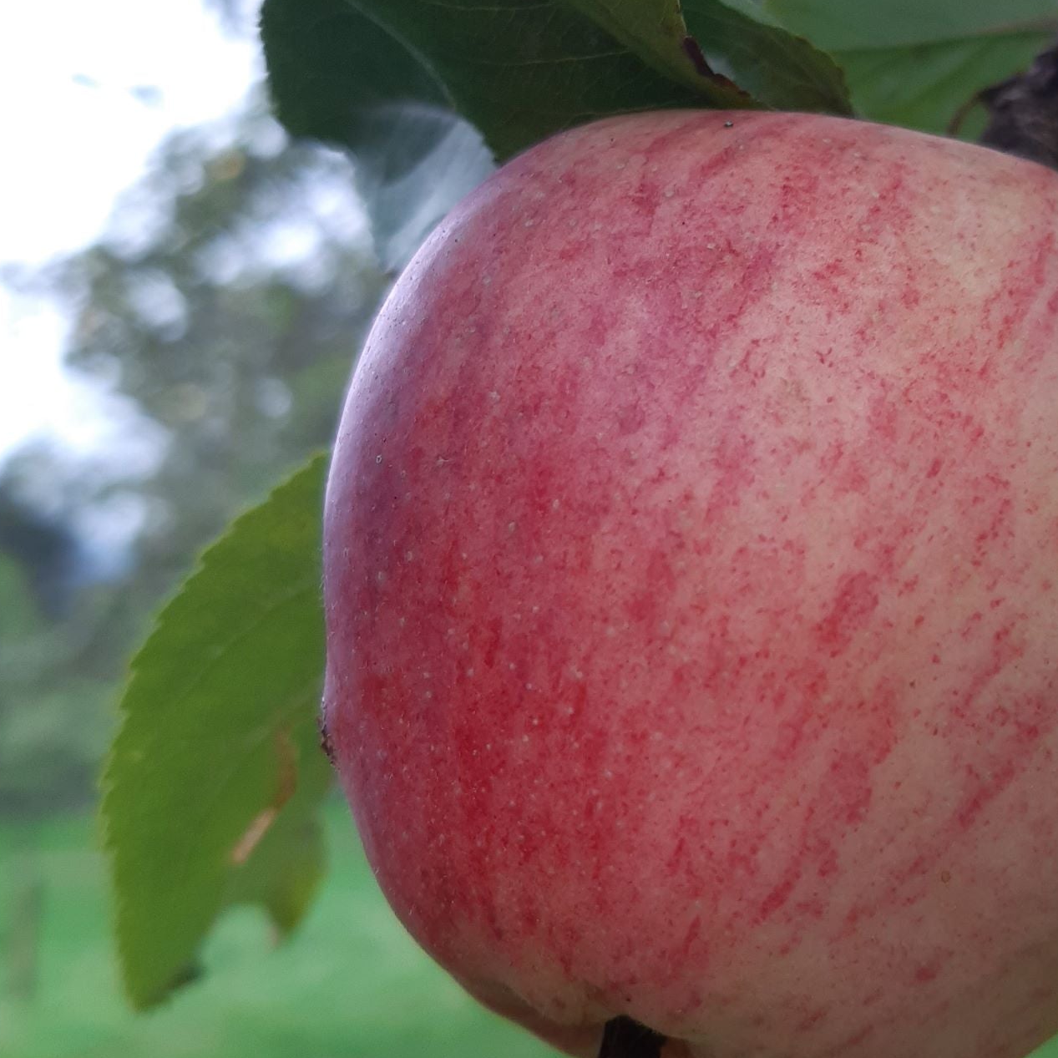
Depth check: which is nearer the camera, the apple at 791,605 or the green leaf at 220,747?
the apple
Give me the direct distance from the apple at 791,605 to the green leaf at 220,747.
8.4 cm
